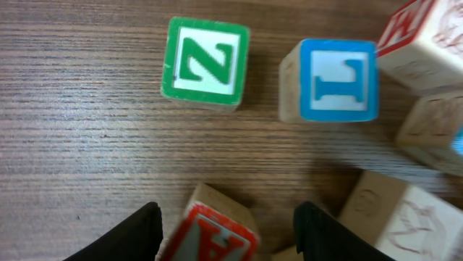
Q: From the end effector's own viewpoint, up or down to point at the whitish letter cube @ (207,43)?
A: Up.
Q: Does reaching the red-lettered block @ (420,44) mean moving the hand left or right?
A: Right.
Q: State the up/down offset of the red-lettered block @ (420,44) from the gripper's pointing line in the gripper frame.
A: Up by 6.2 centimeters.
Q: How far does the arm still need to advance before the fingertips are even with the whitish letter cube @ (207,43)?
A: About 2.3 centimeters.
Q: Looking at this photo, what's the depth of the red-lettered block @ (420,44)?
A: About 9.2 centimeters.
